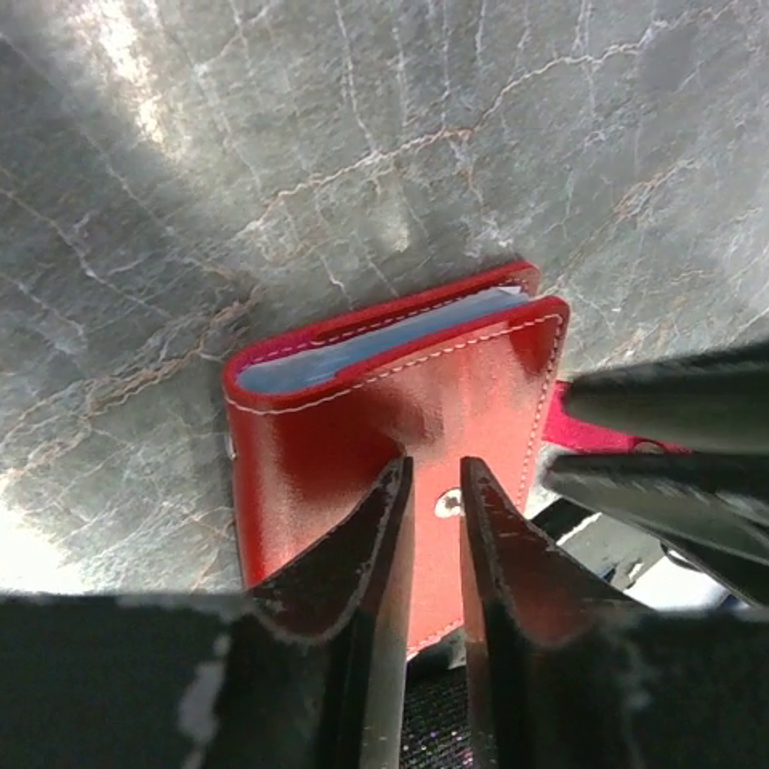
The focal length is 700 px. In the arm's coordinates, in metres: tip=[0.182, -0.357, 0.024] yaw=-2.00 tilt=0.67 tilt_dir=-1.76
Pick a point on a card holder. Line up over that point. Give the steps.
Card holder: pixel (439, 401)
Spot straight below the gripper: (426, 464)
Gap right in the picture ≈ 0.005 m
Gap up in the picture ≈ 0.016 m
Picture right, in the arm's axes = (cos(yaw), sin(yaw)) = (cos(-2.00), sin(-2.00)) = (-0.416, -0.909)
Picture up, in the arm's axes = (-sin(yaw), cos(yaw)) = (0.909, -0.416)
Move = gap right * picture right + gap up * picture up = 0.005 * (-0.416, -0.909) + 0.016 * (0.909, -0.416) = (0.012, -0.011) m
Target = tip + move = (0.182, -0.357) + (0.012, -0.011) = (0.194, -0.368) m
Distance to move = sqrt(0.012^2 + (-0.011)^2) = 0.016 m
Lined up already (within 0.02 m)? 0.016 < 0.02, so yes
